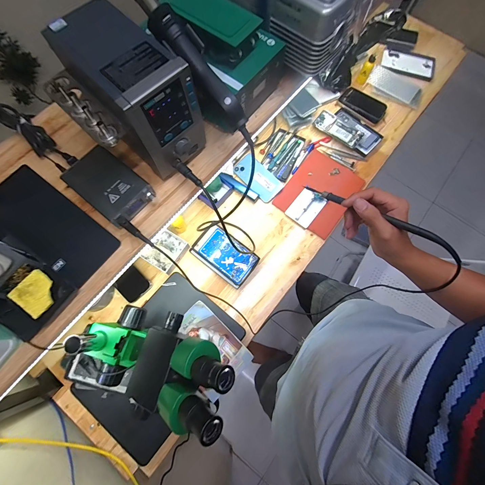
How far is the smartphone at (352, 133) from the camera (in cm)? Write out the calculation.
Edges: (320, 112), (376, 146)
Physical size across the line of sight ≈ 22.3 cm
Apparent size = sqrt((376 - 320)^2 + (146 - 112)^2) = 66 px
Focal length ≈ 250 px
Distance = focal length * physical size / apparent size = 250 * 22.3 / 66 = 84.5 cm
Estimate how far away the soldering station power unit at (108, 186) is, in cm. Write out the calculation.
Edges: (79, 159), (139, 212)
Physical size across the line of sight ≈ 13.8 cm
Apparent size = sqrt((139 - 79)^2 + (212 - 159)^2) = 80 px
Distance = focal length * physical size / apparent size = 250 * 13.8 / 80 = 43.1 cm
